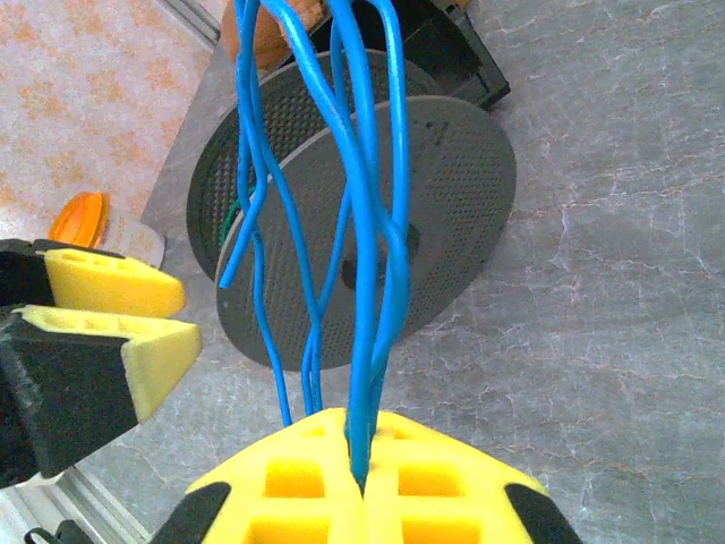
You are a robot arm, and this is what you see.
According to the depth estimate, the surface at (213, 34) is 77.6 cm from the camera.
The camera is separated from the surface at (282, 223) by 21.2 cm.
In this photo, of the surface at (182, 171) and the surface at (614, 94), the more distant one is the surface at (182, 171).
